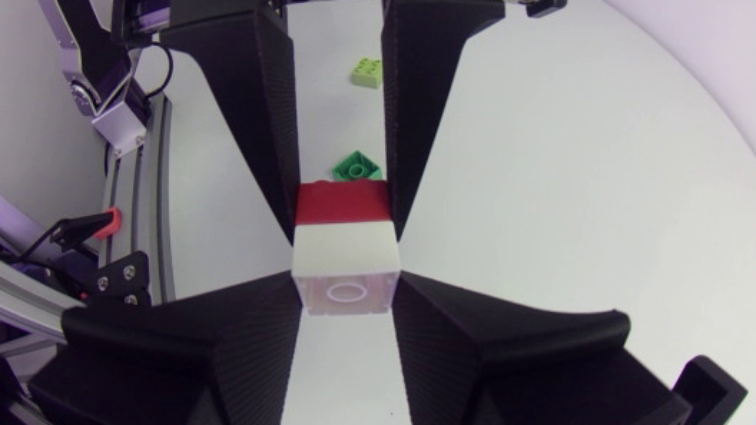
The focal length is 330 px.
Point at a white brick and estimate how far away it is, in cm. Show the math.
Position in the image: (345, 272)
Edge pixels: (292, 270), (399, 266)
Span in pixels = √((399 − 292)² + (270 − 266)²) = 107 px
True span ≈ 3.4 cm
Distance from the camera = focal length × true span / span in pixels = 330 × 3.4 / 107 = 10.5 cm
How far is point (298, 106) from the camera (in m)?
0.377
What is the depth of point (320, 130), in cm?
34.8
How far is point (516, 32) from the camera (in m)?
0.400
